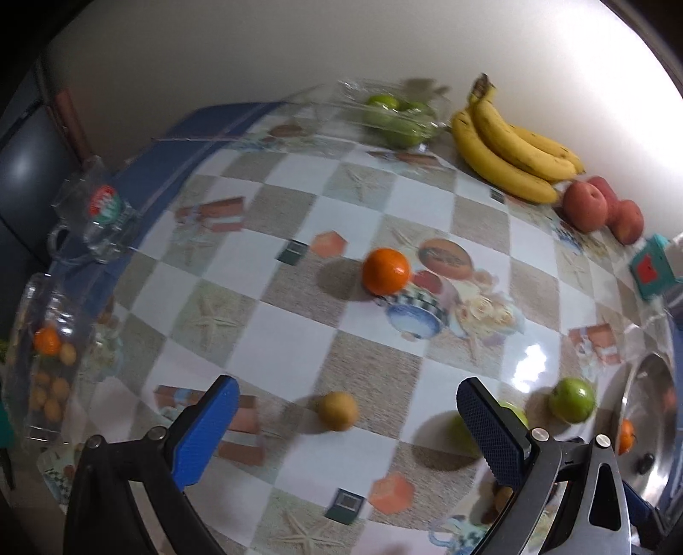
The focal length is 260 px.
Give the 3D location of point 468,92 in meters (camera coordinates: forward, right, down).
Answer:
(0.274, 0.187, -0.319)

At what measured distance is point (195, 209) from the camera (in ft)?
0.80

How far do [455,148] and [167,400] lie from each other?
0.44 meters

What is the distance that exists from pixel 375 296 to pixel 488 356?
101 millimetres

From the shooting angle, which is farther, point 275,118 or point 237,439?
point 275,118

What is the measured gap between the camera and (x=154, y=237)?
23.1cm

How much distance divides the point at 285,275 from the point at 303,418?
111 mm

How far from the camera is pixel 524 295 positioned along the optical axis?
19.9 centimetres

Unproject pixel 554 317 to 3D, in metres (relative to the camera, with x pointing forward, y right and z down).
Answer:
(0.189, 0.196, 0.016)

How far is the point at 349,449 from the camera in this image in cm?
15.0

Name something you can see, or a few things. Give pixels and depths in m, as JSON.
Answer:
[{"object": "small tan fruit", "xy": [337, 411], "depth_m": 0.143}]

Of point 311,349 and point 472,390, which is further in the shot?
point 311,349

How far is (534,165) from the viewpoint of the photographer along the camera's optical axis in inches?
8.71

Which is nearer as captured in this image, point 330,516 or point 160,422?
point 330,516

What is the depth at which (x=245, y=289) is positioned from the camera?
202 millimetres

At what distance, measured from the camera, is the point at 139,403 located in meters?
0.15

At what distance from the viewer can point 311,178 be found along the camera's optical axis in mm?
256

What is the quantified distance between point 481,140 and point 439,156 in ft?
0.20
